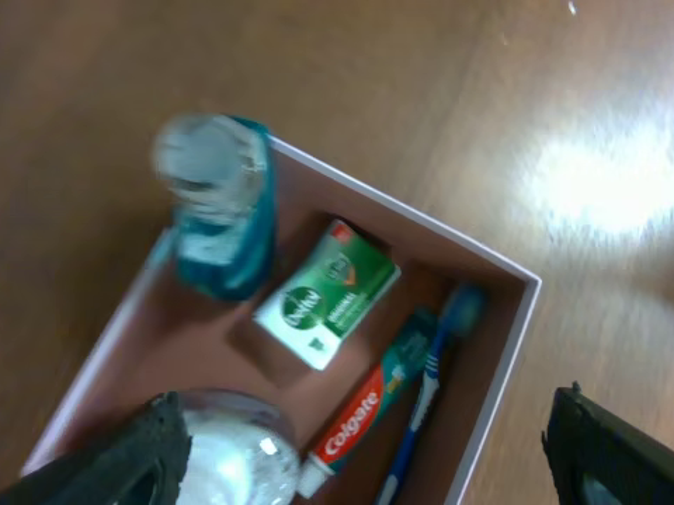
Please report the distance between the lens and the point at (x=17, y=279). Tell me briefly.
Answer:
From the lens, the point at (x=17, y=279) is about 31.0 cm away.
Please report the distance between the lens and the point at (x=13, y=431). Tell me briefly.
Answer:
From the lens, the point at (x=13, y=431) is about 29.4 cm away.
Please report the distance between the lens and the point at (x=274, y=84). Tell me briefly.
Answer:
From the lens, the point at (x=274, y=84) is about 35.2 cm away.
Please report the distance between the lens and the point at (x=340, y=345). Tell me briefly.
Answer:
From the lens, the point at (x=340, y=345) is about 31.8 cm away.
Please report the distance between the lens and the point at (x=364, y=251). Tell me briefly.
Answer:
From the lens, the point at (x=364, y=251) is about 30.2 cm away.
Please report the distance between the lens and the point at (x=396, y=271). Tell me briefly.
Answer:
From the lens, the point at (x=396, y=271) is about 30.6 cm away.
